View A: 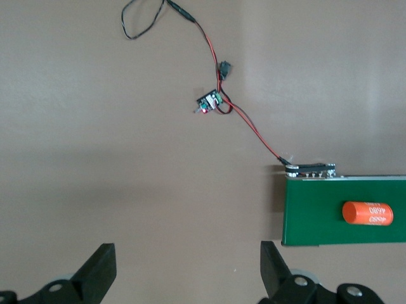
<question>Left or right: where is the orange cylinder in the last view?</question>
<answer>right</answer>
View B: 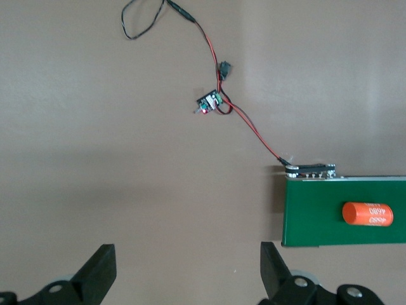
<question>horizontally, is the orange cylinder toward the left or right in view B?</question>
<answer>right</answer>
